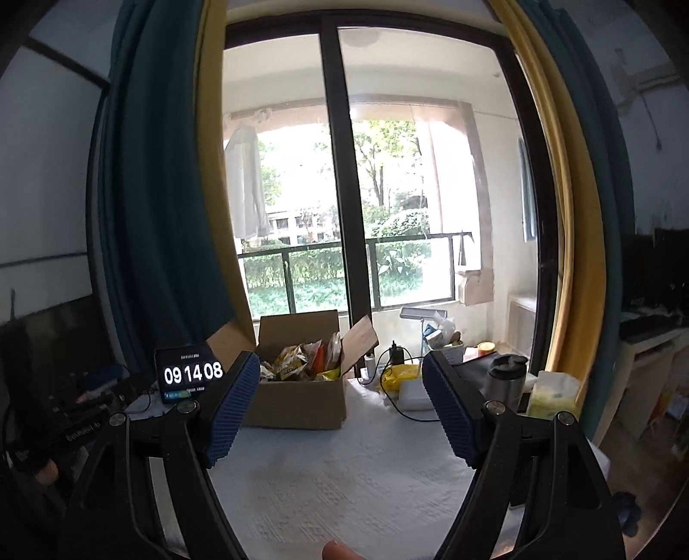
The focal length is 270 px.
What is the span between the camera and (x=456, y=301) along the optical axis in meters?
2.301

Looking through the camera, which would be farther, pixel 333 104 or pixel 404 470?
pixel 333 104

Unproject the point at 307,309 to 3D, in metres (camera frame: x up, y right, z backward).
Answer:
(-0.246, -0.296, -2.329)

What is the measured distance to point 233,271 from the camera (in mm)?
724

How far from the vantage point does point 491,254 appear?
2143mm

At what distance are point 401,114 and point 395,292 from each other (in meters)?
1.633

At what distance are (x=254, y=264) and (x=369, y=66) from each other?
2.024 metres

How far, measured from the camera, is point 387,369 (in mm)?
704

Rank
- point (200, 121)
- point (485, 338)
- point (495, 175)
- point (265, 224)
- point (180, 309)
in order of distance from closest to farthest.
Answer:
point (200, 121)
point (180, 309)
point (265, 224)
point (495, 175)
point (485, 338)

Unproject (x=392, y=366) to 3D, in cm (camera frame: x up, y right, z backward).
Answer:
(-23.7, 14.3, -70.5)

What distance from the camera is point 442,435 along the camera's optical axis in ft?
1.565

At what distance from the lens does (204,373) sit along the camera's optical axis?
27.33 inches

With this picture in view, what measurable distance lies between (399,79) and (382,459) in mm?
2498

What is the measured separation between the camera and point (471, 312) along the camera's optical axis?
2278mm

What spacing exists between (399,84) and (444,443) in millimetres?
2430

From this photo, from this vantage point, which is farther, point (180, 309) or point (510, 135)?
point (510, 135)

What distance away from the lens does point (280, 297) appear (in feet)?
7.566
